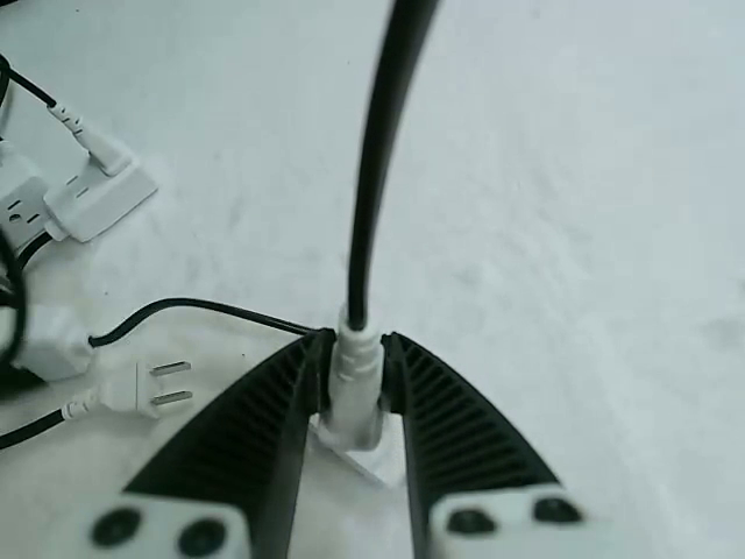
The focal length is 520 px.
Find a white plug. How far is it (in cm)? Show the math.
Location: (352, 386)
Edges: (330, 376), (381, 387)
Apparent span = √((381 - 330)² + (387 - 376)²) = 52 px
True span ≈ 1.3 cm
Distance = focal length · true span / apparent span = 520 · 1.3 / 52 = 13.0 cm
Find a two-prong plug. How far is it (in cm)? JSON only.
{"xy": [141, 390], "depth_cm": 21.6}
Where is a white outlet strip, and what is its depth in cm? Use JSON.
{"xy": [99, 196], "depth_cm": 24.9}
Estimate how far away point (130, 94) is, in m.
0.308
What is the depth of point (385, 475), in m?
0.186
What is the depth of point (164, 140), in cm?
28.6
